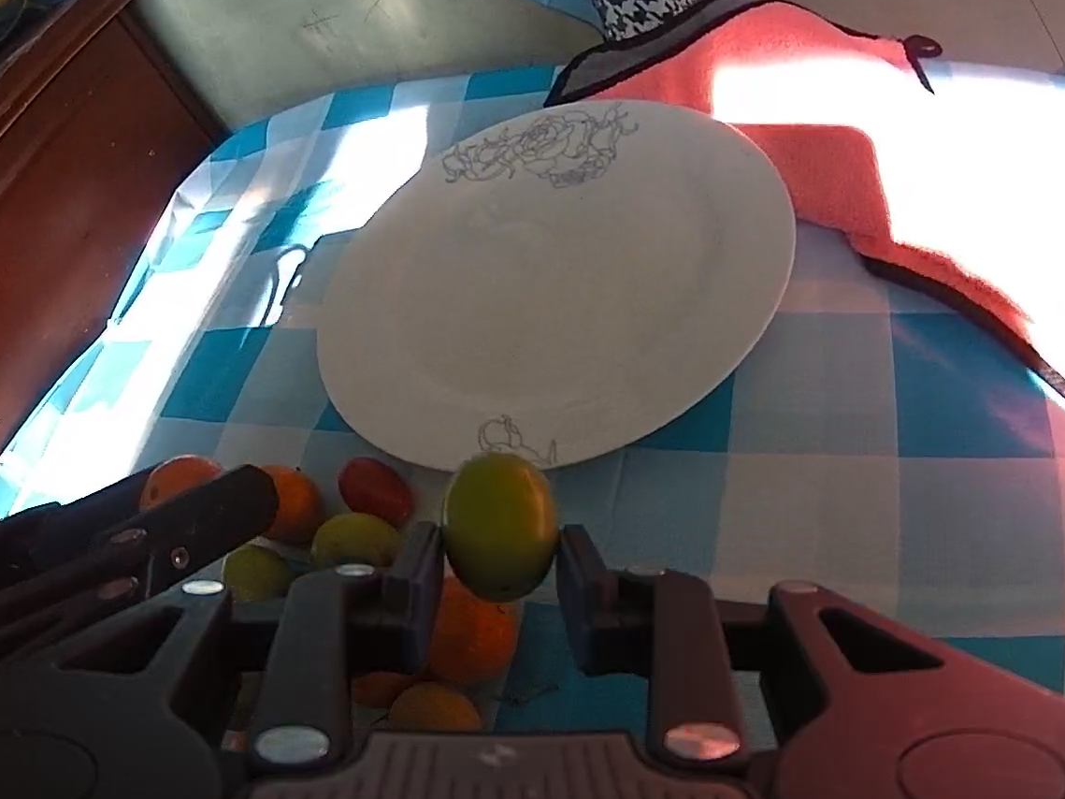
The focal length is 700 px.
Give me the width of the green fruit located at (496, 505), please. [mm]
23 mm
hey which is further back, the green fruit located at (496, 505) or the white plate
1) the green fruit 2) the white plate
2
